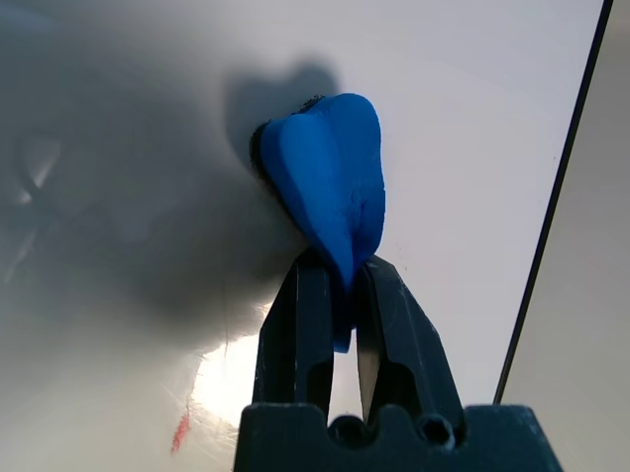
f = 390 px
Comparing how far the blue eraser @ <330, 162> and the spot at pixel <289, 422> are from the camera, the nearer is the spot at pixel <289, 422>.
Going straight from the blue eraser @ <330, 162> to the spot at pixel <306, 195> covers 11 millimeters.
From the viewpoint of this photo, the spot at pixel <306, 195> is 101 millimeters away.
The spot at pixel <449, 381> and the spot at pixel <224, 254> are 72 millimeters apart.
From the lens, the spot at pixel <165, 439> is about 126 millimeters away.
